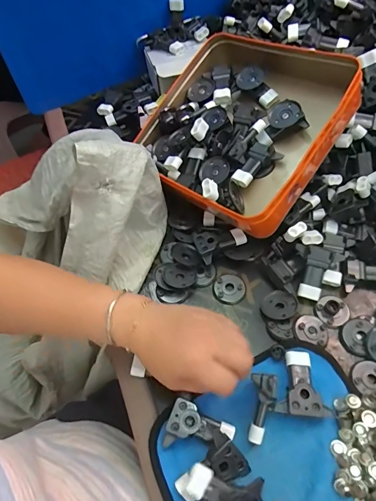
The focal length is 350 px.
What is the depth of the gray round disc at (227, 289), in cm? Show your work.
Opposite edges: (212, 289), (246, 289)
True span ≈ 4.3 cm
Span in the image = 246 - 212 = 34 px
Distance = focal length · true span / span in the image = 350 · 4.3 / 34 = 44.3 cm
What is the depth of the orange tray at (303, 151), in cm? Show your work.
Opposite edges: (337, 52), (225, 221)
True span ≈ 27.4 cm
Span in the image = √((337 - 225)² + (221 - 52)²) = 203 px
Distance = focal length · true span / span in the image = 350 · 27.4 / 203 = 47.2 cm
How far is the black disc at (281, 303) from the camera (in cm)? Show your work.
Opposite edges: (260, 305), (297, 305)
True span ≈ 4.5 cm
Span in the image = 297 - 260 = 37 px
Distance = focal length · true span / span in the image = 350 · 4.5 / 37 = 42.6 cm
